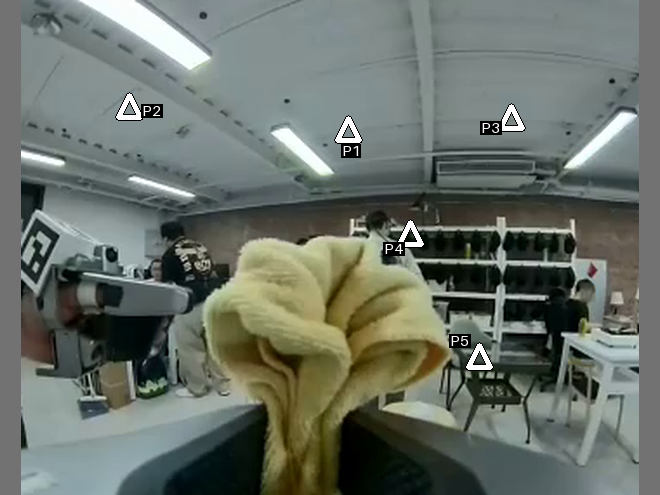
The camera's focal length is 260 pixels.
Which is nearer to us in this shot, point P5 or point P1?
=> point P5
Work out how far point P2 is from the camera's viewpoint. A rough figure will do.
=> 2.3 metres
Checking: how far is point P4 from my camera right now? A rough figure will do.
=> 3.6 metres
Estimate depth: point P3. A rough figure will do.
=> 2.4 metres
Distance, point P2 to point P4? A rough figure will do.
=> 3.8 metres
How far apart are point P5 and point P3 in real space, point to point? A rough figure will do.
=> 2.5 metres
